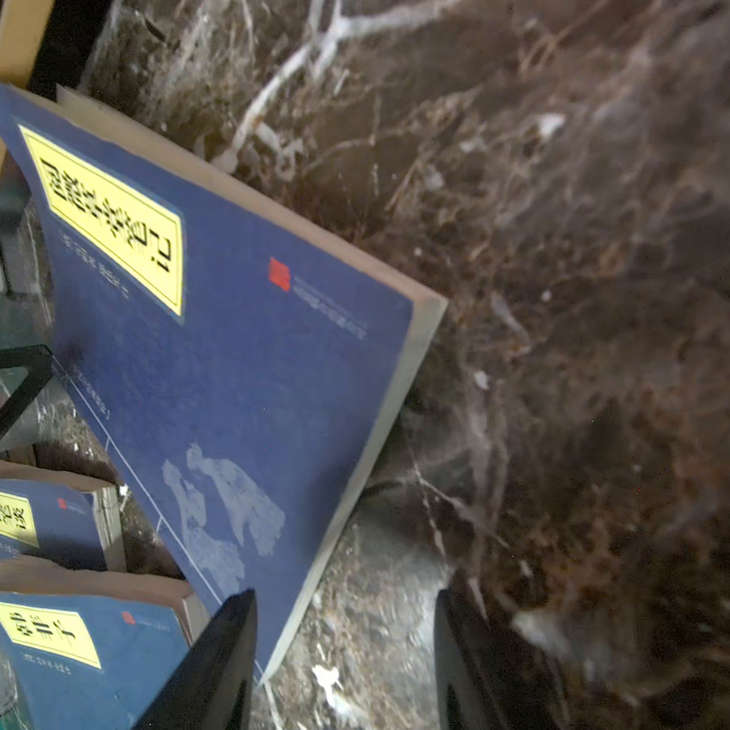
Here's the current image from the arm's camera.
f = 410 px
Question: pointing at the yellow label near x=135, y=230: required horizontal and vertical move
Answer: 65 millimeters to the left and 67 millimeters up, then it's aligned.

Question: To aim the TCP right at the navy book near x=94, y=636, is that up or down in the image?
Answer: Direction: down.

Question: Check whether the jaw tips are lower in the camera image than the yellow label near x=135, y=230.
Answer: Yes.

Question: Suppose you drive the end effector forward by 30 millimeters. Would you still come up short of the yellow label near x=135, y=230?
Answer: Yes

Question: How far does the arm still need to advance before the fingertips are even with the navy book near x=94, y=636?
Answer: It's 62 millimeters.

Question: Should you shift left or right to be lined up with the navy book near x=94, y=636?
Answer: That's left.

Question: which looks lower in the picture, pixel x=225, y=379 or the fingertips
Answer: The fingertips are lower in the picture.

